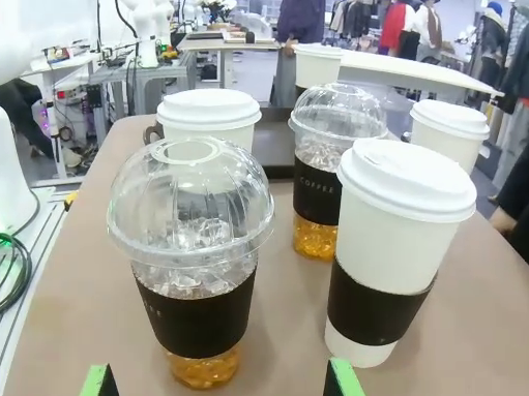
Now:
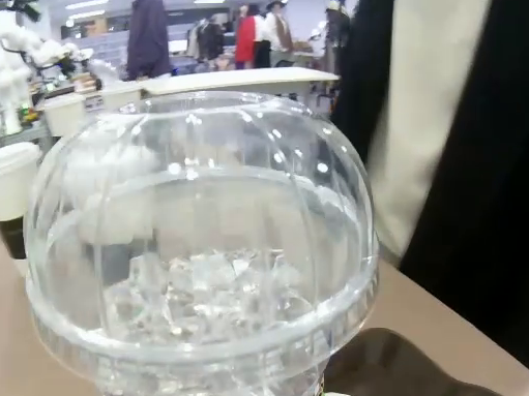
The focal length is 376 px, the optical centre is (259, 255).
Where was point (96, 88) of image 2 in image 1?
[246, 40]
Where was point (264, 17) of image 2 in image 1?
[416, 8]
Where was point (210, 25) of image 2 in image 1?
[358, 3]
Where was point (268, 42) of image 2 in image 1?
[417, 35]
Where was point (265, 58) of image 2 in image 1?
[412, 50]
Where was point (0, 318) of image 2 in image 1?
hidden
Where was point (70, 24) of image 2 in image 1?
out of view
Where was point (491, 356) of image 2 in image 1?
out of view
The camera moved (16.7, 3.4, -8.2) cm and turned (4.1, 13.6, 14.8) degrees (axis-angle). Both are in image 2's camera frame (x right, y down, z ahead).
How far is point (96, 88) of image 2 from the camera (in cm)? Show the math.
In image 1: (246, 40)
Lens distortion: too large to triangulate
Depth by eye: about 204.2 cm
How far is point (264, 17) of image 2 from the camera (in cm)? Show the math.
In image 1: (416, 8)
Lens distortion: too large to triangulate
Depth by eye: about 483.7 cm
